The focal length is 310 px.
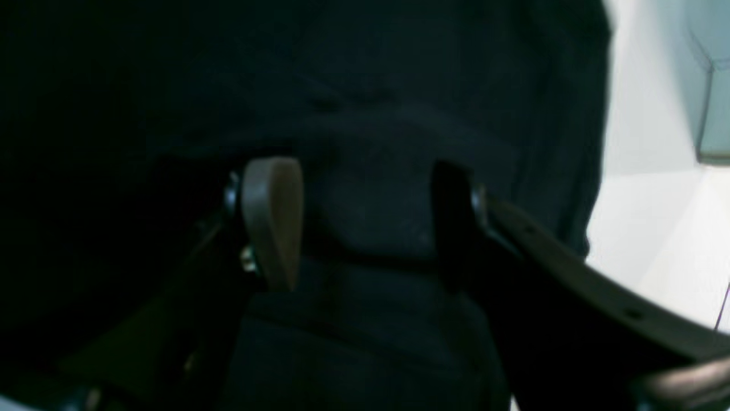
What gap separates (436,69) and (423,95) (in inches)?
0.65

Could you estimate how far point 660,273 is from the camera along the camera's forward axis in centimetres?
27.0

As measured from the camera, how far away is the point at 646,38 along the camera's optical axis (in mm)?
248

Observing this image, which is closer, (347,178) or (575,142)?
(347,178)

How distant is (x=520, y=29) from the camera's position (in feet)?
0.666

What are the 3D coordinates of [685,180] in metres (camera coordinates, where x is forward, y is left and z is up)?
(0.276, -0.287, 0.023)

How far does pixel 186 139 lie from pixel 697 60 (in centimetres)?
41.1

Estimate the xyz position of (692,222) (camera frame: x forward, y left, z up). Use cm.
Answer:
(28.4, -30.1, -1.6)

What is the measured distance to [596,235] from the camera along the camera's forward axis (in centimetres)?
23.8

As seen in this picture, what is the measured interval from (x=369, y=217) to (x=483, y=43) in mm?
126

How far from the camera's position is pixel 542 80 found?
8.16 inches

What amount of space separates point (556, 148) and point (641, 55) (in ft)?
0.436

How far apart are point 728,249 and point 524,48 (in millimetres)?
322

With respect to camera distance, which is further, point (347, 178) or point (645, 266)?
point (645, 266)

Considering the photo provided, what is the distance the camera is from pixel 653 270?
0.875 feet

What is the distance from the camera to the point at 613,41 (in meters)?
0.234

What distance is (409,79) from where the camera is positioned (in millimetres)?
161

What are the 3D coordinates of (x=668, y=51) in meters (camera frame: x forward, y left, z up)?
(0.258, -0.255, 0.130)

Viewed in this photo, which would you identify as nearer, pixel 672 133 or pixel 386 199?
pixel 386 199

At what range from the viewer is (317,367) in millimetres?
146

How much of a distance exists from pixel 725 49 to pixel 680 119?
102 millimetres
